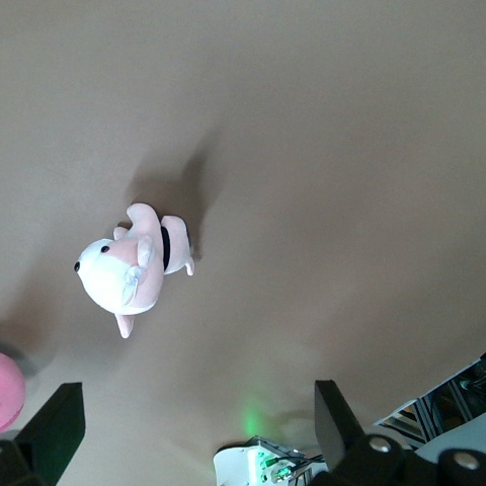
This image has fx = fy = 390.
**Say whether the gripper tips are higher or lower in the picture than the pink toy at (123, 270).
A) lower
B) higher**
A) lower

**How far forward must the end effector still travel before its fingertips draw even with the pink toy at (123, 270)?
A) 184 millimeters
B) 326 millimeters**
B) 326 millimeters

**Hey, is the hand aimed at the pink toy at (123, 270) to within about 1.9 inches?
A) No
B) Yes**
A) No

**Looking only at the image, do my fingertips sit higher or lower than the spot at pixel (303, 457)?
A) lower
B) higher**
B) higher

